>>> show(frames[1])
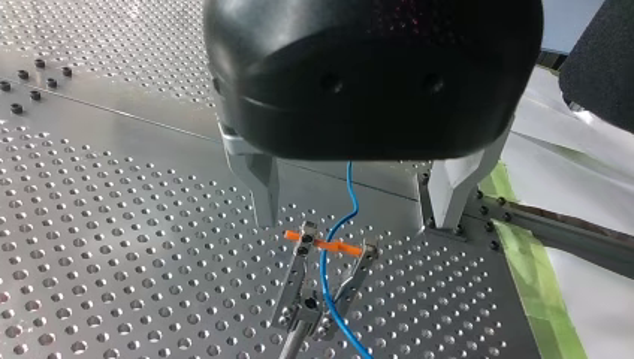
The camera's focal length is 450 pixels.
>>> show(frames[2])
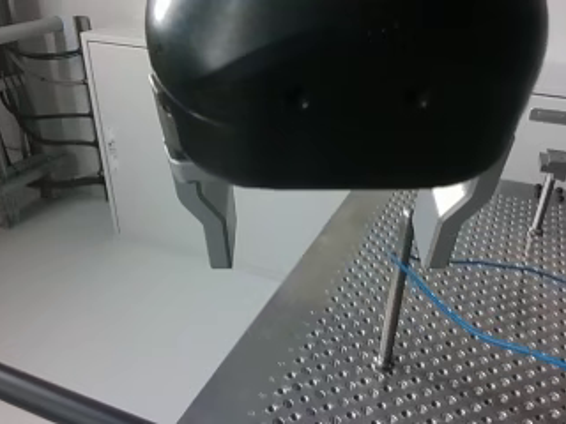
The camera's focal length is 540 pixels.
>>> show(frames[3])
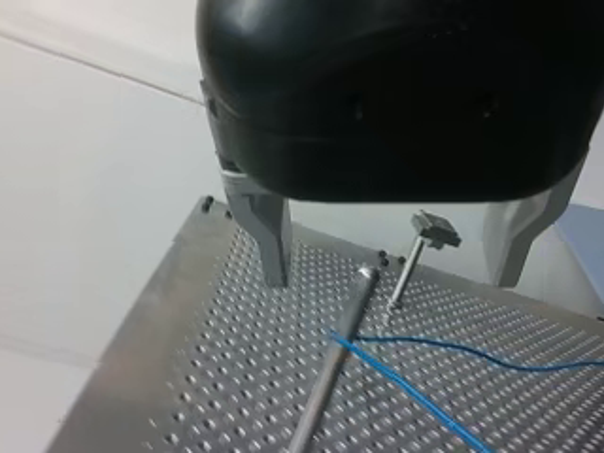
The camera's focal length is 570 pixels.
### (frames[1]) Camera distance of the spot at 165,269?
Around 34.7 cm

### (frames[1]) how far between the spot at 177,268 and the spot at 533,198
Around 45.8 cm

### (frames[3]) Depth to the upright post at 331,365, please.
Around 29.7 cm

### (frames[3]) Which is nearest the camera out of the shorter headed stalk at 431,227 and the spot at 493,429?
The spot at 493,429

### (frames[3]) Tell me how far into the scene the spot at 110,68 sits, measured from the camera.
Around 117.1 cm

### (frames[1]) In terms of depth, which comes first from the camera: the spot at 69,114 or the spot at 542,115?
The spot at 69,114

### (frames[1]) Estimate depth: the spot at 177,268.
Around 35.0 cm

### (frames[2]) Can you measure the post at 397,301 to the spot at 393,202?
Around 34.0 cm

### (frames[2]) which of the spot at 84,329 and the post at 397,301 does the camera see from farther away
The spot at 84,329

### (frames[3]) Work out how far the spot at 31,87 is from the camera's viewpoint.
Around 118.1 cm

